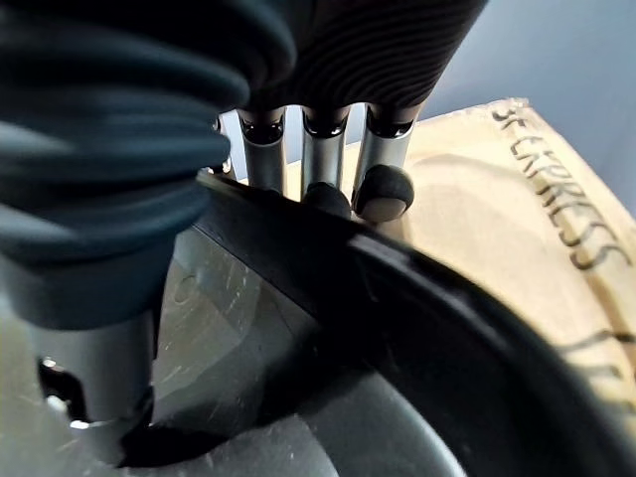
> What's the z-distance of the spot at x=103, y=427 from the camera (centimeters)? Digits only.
7.8
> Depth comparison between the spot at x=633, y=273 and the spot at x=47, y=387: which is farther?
spot at x=633, y=273
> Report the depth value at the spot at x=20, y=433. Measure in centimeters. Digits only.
12.8
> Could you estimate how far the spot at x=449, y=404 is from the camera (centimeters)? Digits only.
6.5
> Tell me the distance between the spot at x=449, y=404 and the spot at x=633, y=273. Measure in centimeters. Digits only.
16.2
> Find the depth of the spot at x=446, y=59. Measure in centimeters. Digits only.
7.7
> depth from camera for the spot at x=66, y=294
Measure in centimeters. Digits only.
5.8
